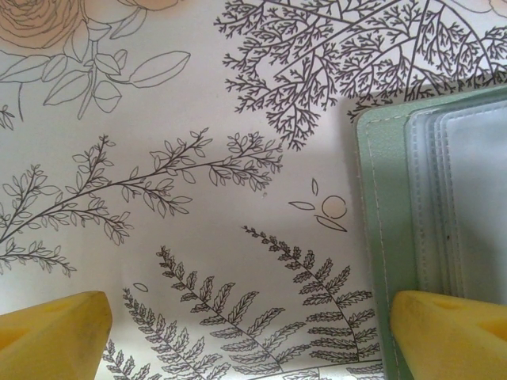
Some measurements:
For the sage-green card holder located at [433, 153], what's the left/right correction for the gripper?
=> right by 0.045 m
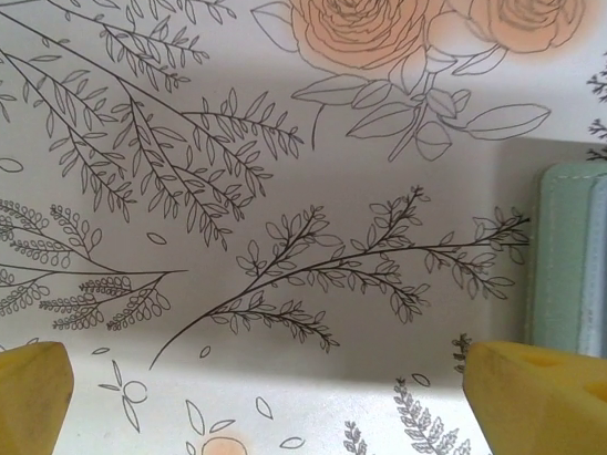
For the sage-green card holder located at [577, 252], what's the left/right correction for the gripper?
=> right by 0.074 m
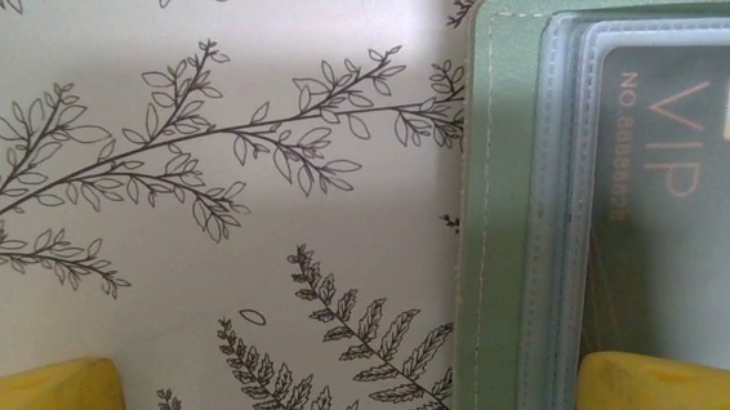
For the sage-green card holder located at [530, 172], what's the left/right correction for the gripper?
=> right by 0.028 m
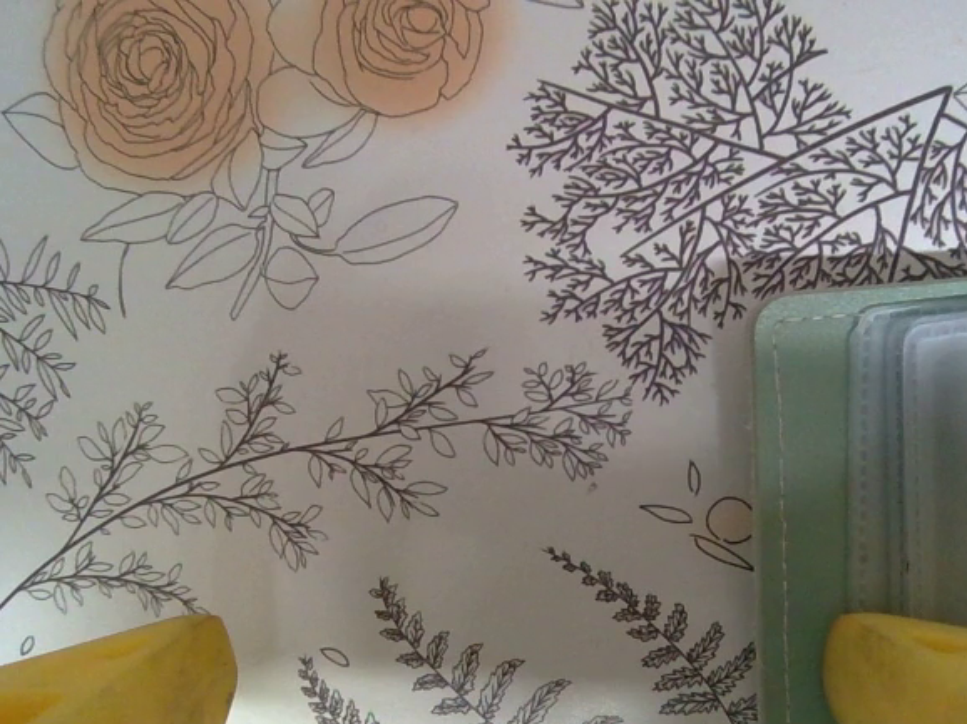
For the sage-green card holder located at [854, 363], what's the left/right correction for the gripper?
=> right by 0.039 m
